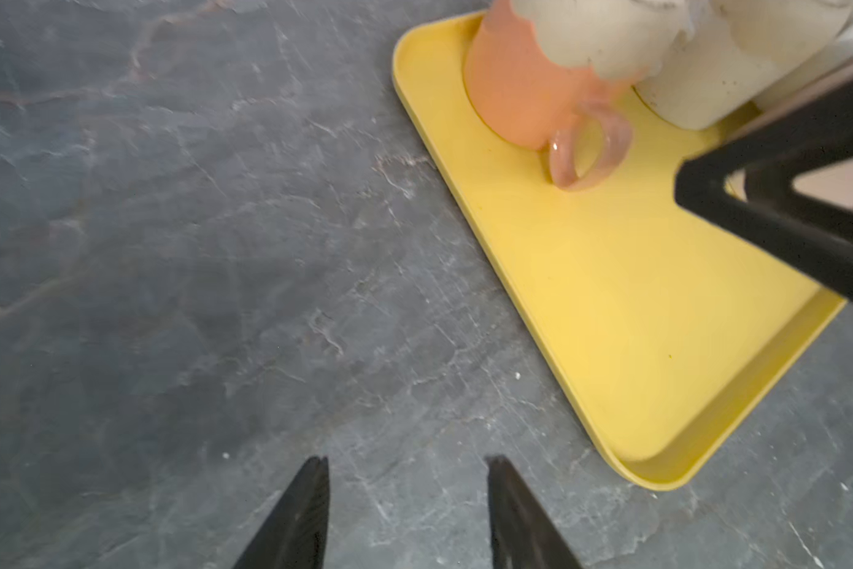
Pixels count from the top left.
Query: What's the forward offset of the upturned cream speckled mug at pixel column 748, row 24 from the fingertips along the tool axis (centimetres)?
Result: 20.0 cm
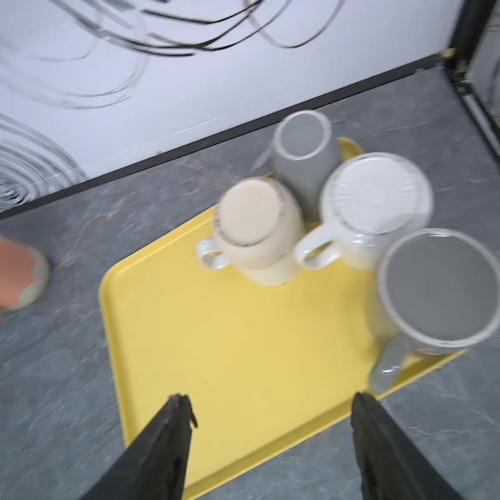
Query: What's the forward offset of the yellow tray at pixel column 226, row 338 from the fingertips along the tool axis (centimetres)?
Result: 18.2 cm
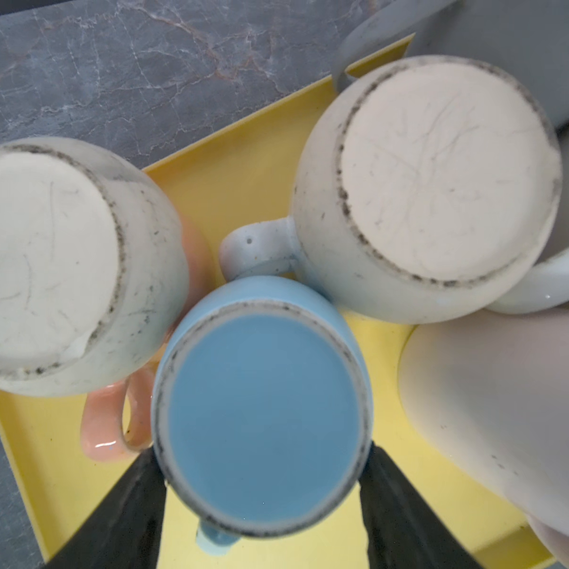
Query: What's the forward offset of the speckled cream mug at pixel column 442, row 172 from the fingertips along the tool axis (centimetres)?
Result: 3.5 cm
